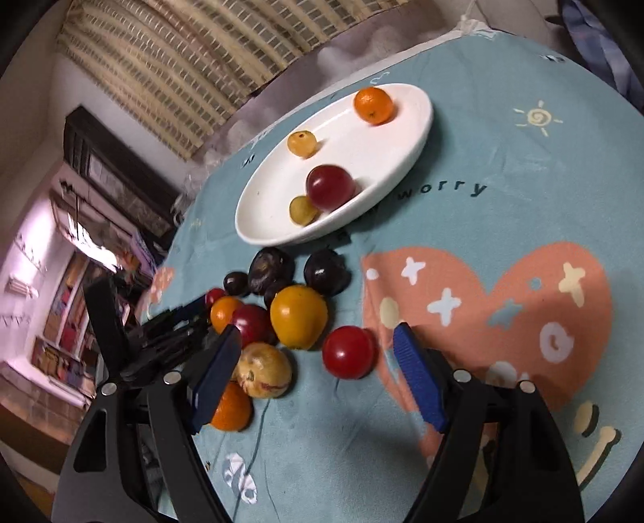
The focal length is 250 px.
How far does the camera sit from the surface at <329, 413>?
12.5 cm from the camera.

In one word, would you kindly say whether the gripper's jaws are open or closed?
Open

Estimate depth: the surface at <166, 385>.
The camera is 6.4 cm from the surface at <166, 385>.

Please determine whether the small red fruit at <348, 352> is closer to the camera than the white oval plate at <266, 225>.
yes

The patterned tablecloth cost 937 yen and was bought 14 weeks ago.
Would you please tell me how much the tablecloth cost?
937 yen

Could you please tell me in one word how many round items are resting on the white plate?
Four

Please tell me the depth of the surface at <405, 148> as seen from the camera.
19.9 cm, roughly.

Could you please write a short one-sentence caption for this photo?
A black gripper reaches toward a colourful pile of small round produce beside a white plate on a blue-green patterned cloth.

